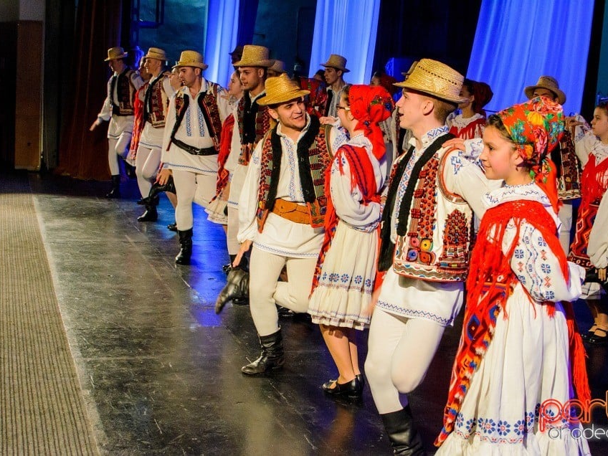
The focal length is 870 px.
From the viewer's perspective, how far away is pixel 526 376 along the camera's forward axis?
243 cm

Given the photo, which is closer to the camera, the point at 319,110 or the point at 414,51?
the point at 319,110

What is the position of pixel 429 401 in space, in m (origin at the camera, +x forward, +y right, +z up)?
(3.79, 0.55, -0.76)

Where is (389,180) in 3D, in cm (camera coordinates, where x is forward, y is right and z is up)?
(308, 31, 17)

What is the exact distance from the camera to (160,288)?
5.72 metres

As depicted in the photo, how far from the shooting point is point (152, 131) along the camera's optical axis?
7.80 m

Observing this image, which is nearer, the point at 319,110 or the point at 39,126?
the point at 319,110

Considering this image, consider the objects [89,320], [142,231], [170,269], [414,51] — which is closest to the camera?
[89,320]

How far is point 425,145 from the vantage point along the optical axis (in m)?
2.95

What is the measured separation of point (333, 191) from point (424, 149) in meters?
0.63

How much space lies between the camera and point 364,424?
3509mm

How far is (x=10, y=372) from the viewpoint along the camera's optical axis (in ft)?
12.9

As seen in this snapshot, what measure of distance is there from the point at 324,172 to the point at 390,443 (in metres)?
1.24

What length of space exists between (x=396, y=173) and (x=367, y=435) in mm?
1081

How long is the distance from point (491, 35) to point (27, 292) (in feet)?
16.9

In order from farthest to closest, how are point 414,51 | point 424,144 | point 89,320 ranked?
1. point 414,51
2. point 89,320
3. point 424,144

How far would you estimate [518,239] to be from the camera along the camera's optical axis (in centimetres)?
241

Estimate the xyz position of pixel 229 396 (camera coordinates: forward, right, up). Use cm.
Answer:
(379, -33, -73)

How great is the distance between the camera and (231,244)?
597cm

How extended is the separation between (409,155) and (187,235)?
12.6 feet

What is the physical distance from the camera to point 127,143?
32.2 feet

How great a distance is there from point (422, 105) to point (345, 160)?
20.8 inches

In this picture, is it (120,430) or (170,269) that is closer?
(120,430)
